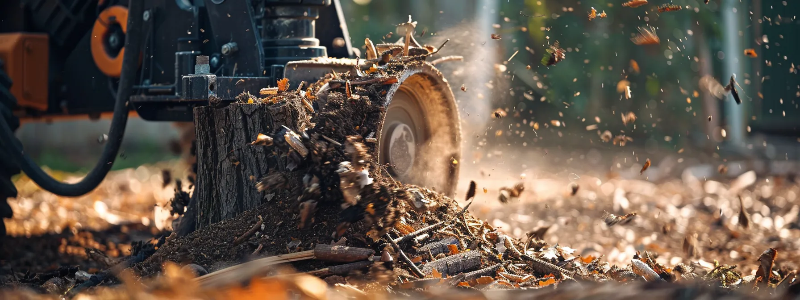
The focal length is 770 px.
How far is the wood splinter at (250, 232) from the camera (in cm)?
355.3
